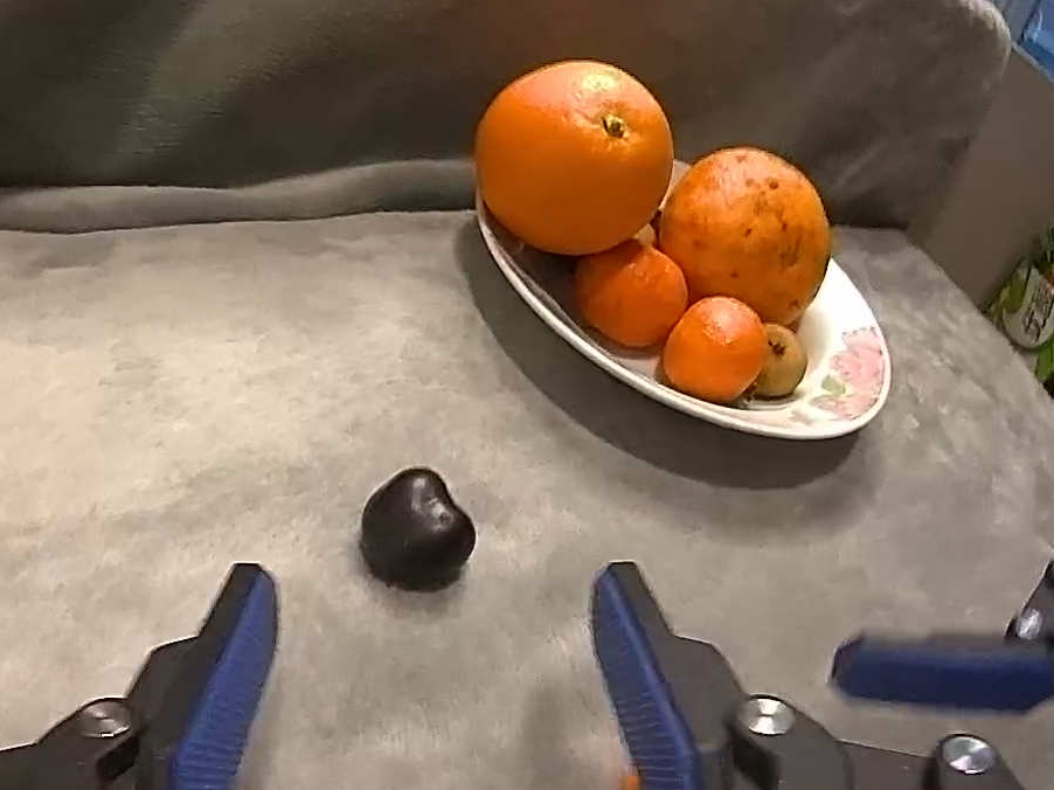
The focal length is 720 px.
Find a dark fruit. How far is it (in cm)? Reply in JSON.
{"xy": [414, 532], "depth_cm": 16.4}
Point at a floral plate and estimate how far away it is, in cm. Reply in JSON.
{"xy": [843, 389], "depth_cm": 24.0}
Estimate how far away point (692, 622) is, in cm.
18.1
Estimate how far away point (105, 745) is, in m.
0.070
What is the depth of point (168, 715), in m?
0.077
